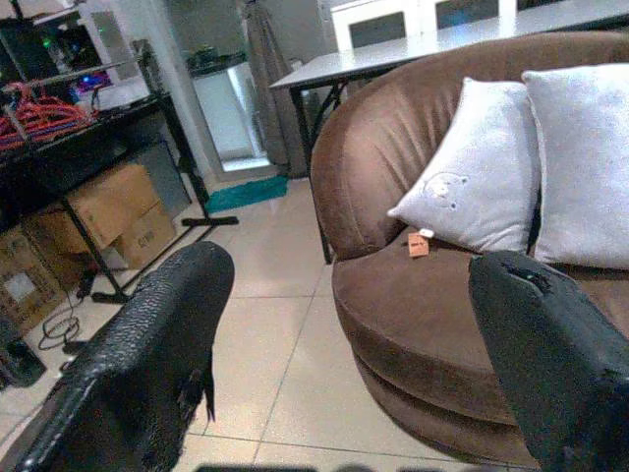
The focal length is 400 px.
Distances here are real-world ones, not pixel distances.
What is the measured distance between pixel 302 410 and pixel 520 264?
1.081 meters

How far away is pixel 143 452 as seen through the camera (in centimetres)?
6.4

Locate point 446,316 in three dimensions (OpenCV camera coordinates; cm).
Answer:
(22.7, 14.4, 71.1)

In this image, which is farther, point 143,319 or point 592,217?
point 592,217

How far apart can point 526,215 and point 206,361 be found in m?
0.791

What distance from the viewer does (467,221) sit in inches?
31.01

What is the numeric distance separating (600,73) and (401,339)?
2.029ft

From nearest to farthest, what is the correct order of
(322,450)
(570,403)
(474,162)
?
(570,403)
(474,162)
(322,450)

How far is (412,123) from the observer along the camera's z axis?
1.002 m

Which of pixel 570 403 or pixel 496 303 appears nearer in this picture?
pixel 570 403

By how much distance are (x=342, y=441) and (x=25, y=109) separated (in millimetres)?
1441

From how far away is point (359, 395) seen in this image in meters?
1.056

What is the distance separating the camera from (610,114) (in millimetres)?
693

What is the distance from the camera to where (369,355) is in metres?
0.839

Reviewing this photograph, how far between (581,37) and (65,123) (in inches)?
62.29

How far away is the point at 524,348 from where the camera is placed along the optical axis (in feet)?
0.254

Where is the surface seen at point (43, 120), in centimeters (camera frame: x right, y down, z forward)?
(-95.1, -39.6, 137.7)

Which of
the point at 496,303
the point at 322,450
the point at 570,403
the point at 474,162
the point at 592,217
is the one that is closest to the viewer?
the point at 570,403

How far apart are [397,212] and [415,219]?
1.62 inches

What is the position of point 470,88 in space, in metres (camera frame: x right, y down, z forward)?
(0.359, -0.348, 0.946)

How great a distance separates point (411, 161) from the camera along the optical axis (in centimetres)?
99.7

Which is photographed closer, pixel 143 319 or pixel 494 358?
pixel 143 319

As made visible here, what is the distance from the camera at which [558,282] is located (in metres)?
0.077
